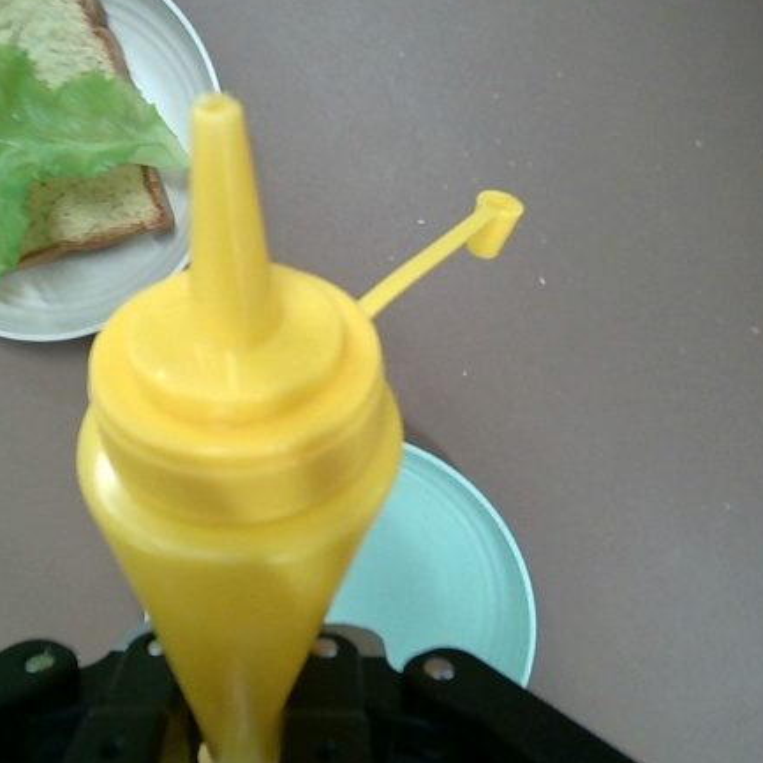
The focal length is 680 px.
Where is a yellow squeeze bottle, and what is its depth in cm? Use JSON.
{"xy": [237, 488], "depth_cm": 8.0}
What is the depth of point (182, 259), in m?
0.36
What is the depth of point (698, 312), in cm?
33.9
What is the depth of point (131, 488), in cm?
8.4
